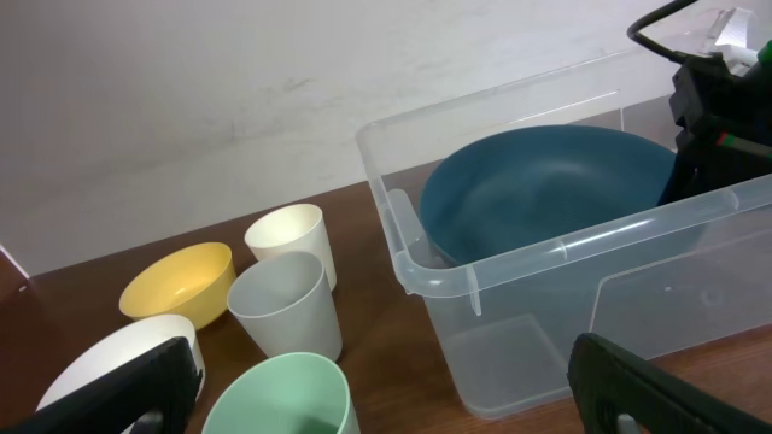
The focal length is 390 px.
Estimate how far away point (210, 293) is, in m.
0.399
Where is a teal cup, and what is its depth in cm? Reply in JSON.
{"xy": [287, 398], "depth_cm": 23.3}
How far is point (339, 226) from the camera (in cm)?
52.4
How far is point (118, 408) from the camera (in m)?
0.069
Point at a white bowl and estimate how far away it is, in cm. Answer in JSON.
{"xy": [146, 333], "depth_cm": 35.6}
